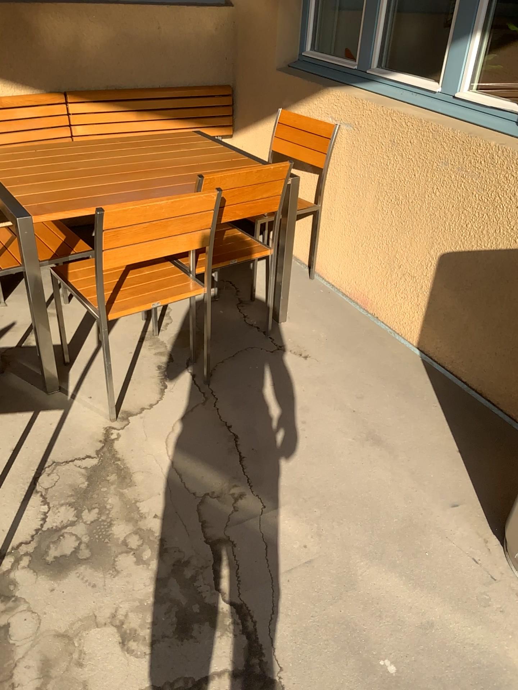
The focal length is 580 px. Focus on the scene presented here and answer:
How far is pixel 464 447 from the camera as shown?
86.4 inches

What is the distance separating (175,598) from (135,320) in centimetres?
152

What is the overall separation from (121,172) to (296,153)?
1.13 meters

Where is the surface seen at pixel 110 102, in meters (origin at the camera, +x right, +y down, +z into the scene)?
(-0.90, -1.45, 3.47)

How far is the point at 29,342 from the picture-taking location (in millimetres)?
2607

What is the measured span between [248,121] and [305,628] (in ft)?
10.1

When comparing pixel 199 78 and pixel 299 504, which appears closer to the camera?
pixel 299 504

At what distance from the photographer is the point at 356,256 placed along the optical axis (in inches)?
120

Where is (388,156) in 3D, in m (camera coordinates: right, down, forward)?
(0.59, -0.87, 2.67)

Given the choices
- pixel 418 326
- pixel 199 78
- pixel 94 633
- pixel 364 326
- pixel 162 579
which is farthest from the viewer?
pixel 199 78

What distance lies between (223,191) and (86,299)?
67cm

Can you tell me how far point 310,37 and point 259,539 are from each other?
277 cm

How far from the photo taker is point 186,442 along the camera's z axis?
2.14m

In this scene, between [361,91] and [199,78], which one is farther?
[199,78]

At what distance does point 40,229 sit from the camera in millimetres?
2490

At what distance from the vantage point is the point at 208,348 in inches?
105

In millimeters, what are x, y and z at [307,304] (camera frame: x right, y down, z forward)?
(256, -207, 3100)

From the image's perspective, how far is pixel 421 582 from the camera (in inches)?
66.7

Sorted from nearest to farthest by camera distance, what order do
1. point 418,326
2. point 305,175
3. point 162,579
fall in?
point 162,579
point 418,326
point 305,175

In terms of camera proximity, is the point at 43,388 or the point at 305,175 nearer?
the point at 43,388

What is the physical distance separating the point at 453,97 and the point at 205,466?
1.84 metres

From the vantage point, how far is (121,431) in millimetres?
2166

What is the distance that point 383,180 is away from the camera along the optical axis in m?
2.73
